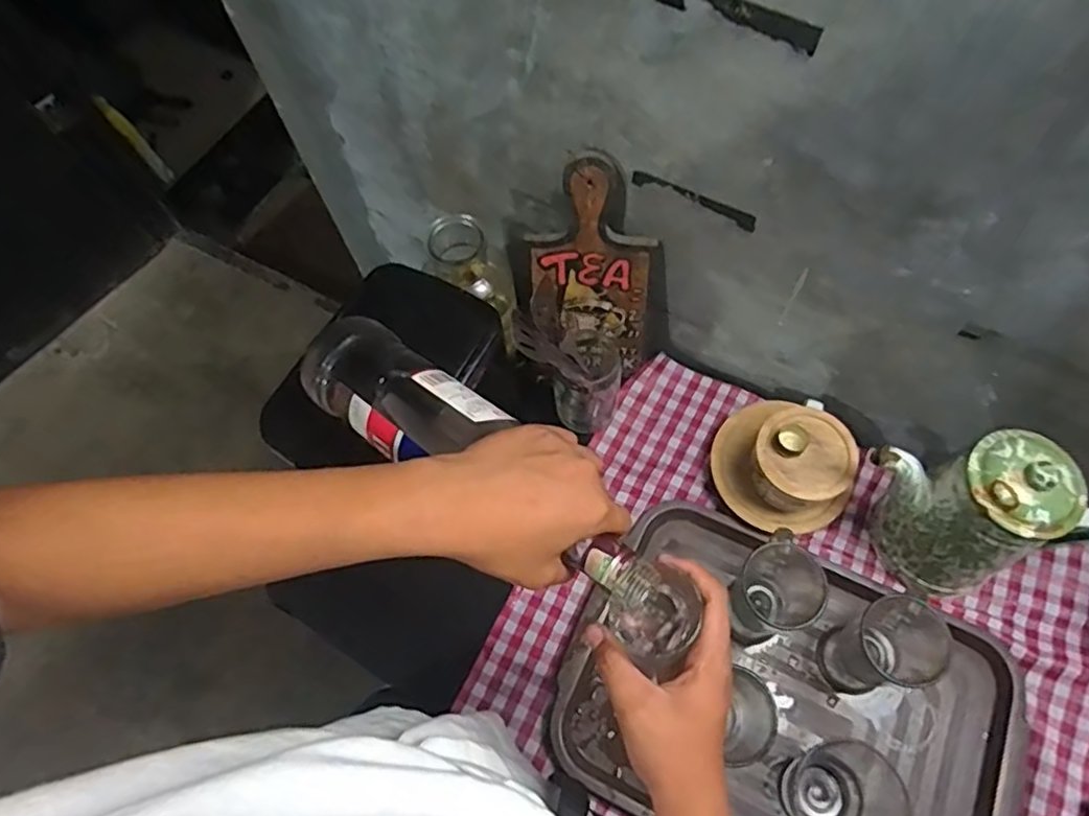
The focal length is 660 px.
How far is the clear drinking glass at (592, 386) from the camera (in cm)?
76.2
